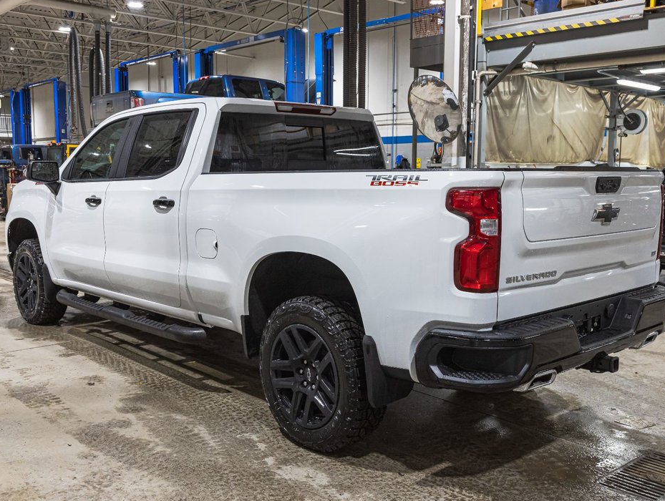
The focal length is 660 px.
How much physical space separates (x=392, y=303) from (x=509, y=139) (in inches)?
356

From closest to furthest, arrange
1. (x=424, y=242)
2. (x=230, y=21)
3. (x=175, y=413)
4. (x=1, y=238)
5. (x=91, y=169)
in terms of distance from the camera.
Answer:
1. (x=424, y=242)
2. (x=175, y=413)
3. (x=91, y=169)
4. (x=1, y=238)
5. (x=230, y=21)

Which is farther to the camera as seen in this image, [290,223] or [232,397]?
[232,397]

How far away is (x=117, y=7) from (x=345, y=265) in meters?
25.4

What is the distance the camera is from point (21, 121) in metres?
28.8

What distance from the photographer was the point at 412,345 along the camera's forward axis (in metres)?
2.73

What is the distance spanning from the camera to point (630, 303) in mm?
3185

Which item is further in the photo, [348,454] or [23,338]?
[23,338]

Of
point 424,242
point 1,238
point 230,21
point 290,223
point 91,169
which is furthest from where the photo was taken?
point 230,21

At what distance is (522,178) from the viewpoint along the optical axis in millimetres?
2627

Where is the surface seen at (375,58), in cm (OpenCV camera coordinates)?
(146, -653, 2249)

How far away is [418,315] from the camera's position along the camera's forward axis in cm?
269

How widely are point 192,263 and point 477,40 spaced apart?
6.73m

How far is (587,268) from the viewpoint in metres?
2.99

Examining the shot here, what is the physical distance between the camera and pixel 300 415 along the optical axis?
3271 mm

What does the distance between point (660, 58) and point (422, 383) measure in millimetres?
6855

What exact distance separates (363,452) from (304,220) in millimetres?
1188

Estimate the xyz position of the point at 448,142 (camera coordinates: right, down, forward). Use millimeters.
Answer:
(1274, -1191, 7280)

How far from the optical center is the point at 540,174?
2696 millimetres

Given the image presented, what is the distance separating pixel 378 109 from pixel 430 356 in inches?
817

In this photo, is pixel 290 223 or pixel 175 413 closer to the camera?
pixel 290 223

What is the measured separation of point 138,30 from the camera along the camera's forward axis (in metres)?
27.7

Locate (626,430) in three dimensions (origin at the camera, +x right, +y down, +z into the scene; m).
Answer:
(1.61, 0.98, 3.63)
